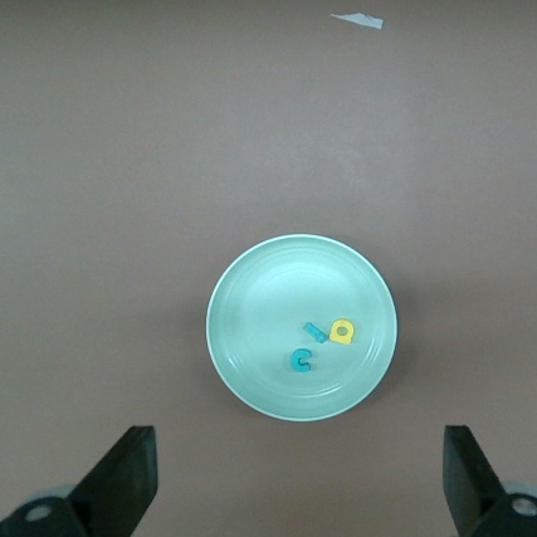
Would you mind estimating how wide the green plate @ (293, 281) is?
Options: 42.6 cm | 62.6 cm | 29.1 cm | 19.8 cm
19.8 cm
